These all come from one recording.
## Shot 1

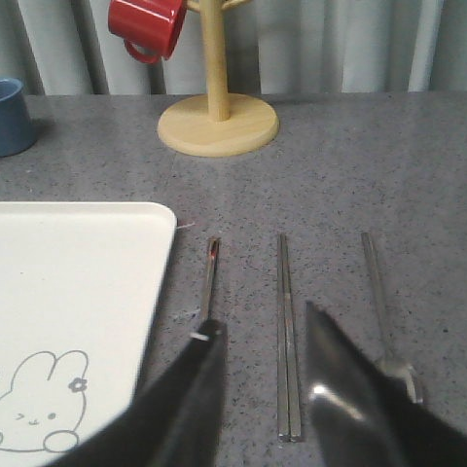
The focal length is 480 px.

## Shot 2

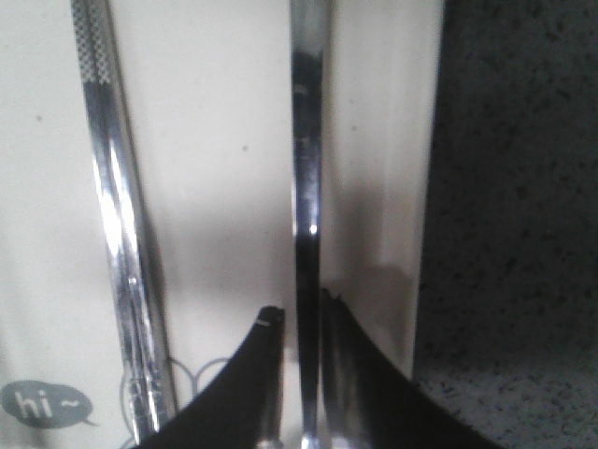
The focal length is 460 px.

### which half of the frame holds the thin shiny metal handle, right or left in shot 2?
left

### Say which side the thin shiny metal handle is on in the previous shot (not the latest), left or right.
right

